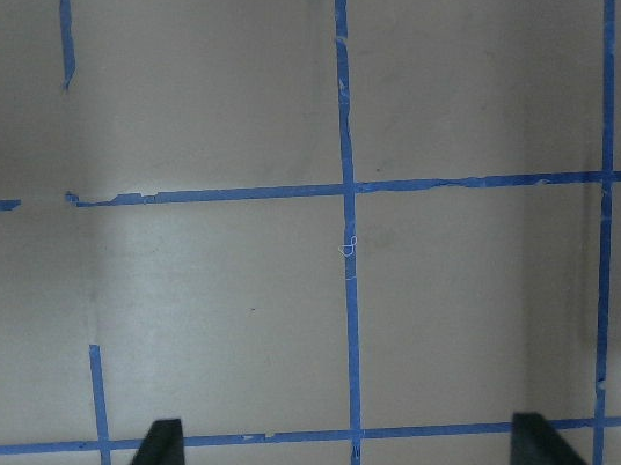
<question>I want to know how far the surface at (5,6) is from the camera. In metres, please. Leave out the unit.</question>
<answer>0.468</answer>
<question>Quick one: depth of the surface at (17,274), in metres? Leave out the unit.</question>
<answer>0.500</answer>
<question>how far is it the surface at (5,6) to the surface at (441,142)
In metres, please. Leave out the unit.</question>
<answer>0.408</answer>
<question>need distance the surface at (58,10) to the surface at (17,274)
In metres, please. Leave out the unit.</question>
<answer>0.243</answer>
<question>Depth to the surface at (242,148), please. In metres, please. Leave out the unit.</question>
<answer>0.488</answer>
<question>In the actual world, the surface at (510,432) is how far from the surface at (214,12), in metres? Leave out the unit.</question>
<answer>0.485</answer>
<question>distance from camera to the surface at (58,10), in metres? Leave out the unit.</question>
<answer>0.469</answer>
<question>Estimate depth: the surface at (214,12). In metres, please. Leave out the unit.</question>
<answer>0.471</answer>
